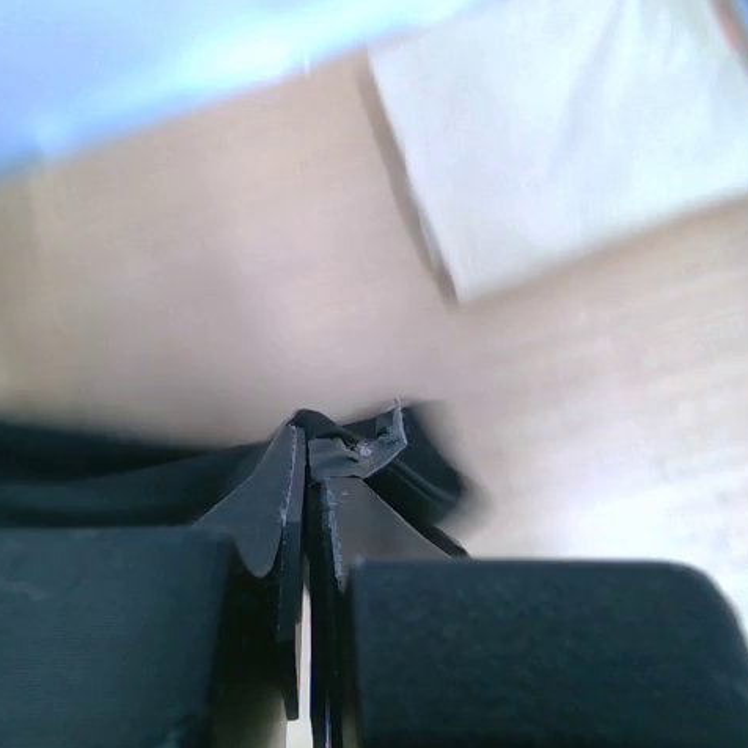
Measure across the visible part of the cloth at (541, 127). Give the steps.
Real size ≈ 24.0 cm
Endpoints: (409, 177), (737, 54)
Size in the image = √((737 − 409)² + (177 − 54)²) = 350 px
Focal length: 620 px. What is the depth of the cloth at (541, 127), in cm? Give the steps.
Depth = focal length × real size ÷ size in the image = 620 × 24.0 ÷ 350 = 42.5 cm
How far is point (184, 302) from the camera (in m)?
0.535
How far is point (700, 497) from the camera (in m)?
0.418
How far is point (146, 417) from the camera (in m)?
0.519
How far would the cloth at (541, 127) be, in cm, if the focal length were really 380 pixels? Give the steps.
Depth = focal length × real size ÷ size in the image = 380 × 24.0 ÷ 350 = 26.1 cm
